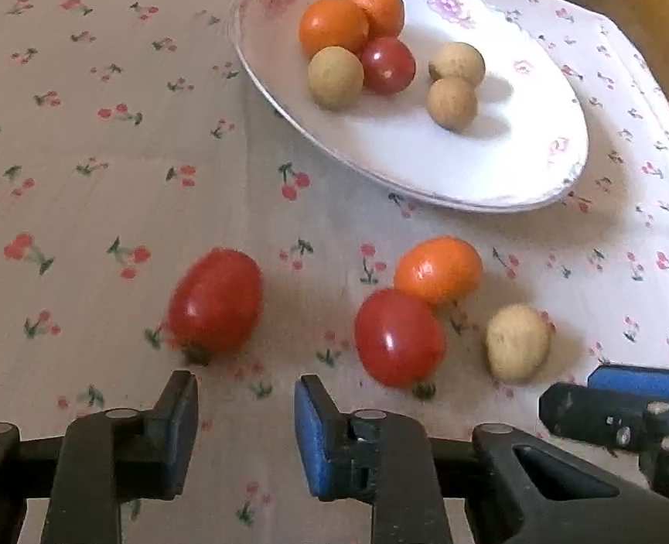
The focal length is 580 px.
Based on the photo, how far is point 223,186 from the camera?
0.228 meters

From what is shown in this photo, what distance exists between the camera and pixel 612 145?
34.2 centimetres

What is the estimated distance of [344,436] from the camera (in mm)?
111

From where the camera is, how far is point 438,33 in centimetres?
32.2

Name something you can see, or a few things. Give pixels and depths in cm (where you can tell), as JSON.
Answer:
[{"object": "white flowered plate", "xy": [484, 197]}, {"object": "red tomato", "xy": [215, 302], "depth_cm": 17.8}, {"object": "tan round fruit", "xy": [519, 342], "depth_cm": 21.1}]

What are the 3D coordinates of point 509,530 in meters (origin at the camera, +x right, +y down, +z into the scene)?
(0.027, 0.037, 0.076)

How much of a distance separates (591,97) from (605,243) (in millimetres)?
131

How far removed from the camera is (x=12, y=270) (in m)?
0.179

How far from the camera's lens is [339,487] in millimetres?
105

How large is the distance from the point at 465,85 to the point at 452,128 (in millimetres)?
23

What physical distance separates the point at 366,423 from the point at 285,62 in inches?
7.84

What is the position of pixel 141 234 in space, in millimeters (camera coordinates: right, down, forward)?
(-71, -14, 205)

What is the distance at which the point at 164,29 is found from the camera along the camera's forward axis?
0.880ft

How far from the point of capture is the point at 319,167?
0.250m

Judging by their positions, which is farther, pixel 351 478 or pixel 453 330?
pixel 453 330

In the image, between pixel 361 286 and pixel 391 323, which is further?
pixel 361 286

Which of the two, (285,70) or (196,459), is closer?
(196,459)

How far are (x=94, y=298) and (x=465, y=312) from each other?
14.5 cm
